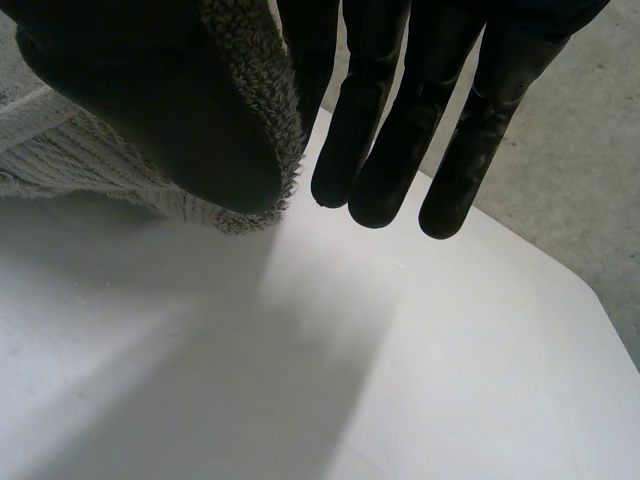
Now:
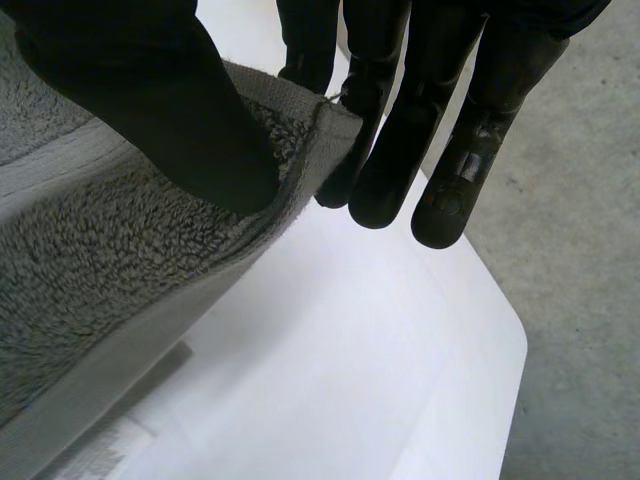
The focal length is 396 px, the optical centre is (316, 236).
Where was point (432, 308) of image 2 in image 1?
[496, 269]
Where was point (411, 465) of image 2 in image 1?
[581, 421]
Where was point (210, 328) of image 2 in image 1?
[304, 316]
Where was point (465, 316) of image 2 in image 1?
[527, 273]
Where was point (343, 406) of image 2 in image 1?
[479, 372]
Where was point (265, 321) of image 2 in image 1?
[355, 301]
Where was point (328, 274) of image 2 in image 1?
[388, 251]
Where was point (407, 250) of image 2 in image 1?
hidden
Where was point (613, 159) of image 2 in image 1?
[585, 79]
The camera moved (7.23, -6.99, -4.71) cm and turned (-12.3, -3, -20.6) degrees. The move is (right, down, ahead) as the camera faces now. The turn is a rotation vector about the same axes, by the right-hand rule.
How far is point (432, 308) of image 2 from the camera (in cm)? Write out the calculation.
Match in image 1: (496, 269)
Lens distortion: small
Without the rotation = (496, 269) rotated by (12.3, 3, 20.6) degrees = (510, 251)
Shift in x = 510 - 432 = 78 px
Pixels from centre = 510 - 316 = 194 px
Depth = (focal length * move right - pixels from centre * move ahead) / shift = (396 * 7.23 - 194 * (-4.71)) / 78 = (2863.08 - (-913.74)) / 78 = 3776.82 / 78 = 48.4 cm
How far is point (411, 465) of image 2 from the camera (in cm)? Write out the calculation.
Match in image 1: (581, 421)
Lens distortion: small
Without the rotation = (581, 421) rotated by (12.3, 3, 20.6) degrees = (521, 408)
Shift in x = 521 - 411 = 110 px
Pixels from centre = 521 - 316 = 205 px
Depth = (focal length * move right - pixels from centre * move ahead) / shift = (396 * 7.23 - 205 * (-4.71)) / 110 = (2863.08 - (-965.55)) / 110 = 3828.63 / 110 = 34.8 cm
